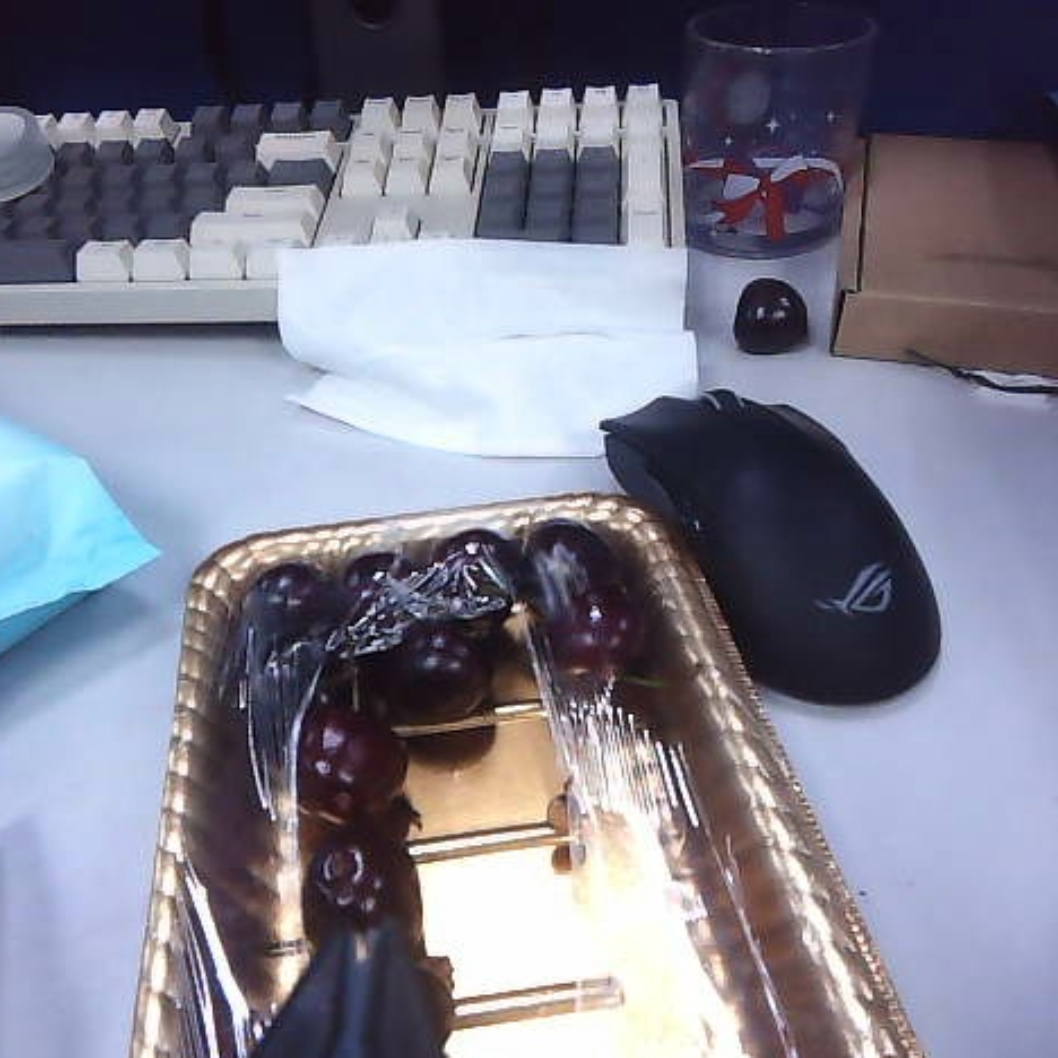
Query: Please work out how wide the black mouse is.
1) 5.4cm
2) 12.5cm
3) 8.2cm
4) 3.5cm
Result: 1) 5.4cm
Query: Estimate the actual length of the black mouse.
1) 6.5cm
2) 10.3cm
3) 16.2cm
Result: 2) 10.3cm
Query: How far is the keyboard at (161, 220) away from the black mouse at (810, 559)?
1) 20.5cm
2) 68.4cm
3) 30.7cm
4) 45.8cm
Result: 3) 30.7cm
